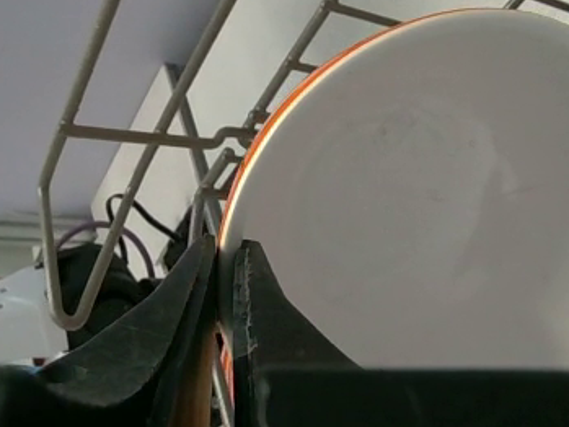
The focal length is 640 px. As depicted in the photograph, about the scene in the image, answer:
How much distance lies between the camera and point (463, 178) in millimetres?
164

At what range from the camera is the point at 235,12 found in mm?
614

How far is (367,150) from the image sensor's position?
15.3cm

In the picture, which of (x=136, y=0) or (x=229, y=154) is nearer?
(x=229, y=154)

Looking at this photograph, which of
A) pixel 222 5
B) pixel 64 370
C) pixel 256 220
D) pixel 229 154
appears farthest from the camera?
pixel 229 154

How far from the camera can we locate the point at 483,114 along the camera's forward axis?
0.154 metres

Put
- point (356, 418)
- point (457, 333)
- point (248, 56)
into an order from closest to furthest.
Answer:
point (356, 418)
point (457, 333)
point (248, 56)

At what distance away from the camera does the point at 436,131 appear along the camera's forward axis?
15.5 cm

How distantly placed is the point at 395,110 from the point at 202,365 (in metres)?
0.079

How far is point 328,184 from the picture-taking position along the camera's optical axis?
0.154m

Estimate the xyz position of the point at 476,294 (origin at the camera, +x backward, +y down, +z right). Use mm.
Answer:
(-175, 21, 51)

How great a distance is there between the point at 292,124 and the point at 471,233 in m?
0.063

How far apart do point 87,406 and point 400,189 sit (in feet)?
0.422

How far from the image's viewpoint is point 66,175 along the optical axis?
0.837 meters

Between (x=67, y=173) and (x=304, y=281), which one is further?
(x=67, y=173)

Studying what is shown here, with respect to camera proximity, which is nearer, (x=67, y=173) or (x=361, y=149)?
(x=361, y=149)

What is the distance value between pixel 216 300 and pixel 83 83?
120 millimetres

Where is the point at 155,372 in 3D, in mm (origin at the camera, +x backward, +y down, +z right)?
(-74, 18, -15)

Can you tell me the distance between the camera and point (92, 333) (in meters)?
0.498

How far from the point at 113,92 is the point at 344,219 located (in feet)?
2.107

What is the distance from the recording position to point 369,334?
0.553 ft

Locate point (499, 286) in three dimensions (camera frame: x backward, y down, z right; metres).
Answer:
(-0.174, 0.019, 0.057)
